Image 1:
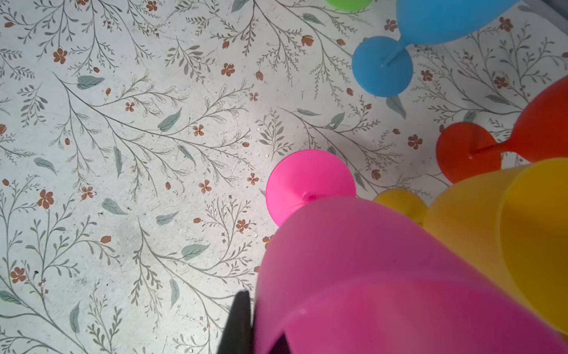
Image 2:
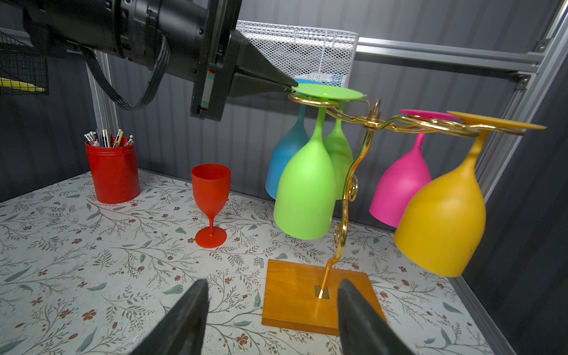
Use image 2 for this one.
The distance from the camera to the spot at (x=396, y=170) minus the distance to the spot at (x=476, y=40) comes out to -135mm.
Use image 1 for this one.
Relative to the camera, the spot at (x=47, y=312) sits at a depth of 258mm.
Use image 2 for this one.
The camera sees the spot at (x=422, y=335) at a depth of 377mm.
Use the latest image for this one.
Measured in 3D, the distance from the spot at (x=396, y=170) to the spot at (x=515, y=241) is 356mm.
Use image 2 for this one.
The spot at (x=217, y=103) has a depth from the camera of 179mm.
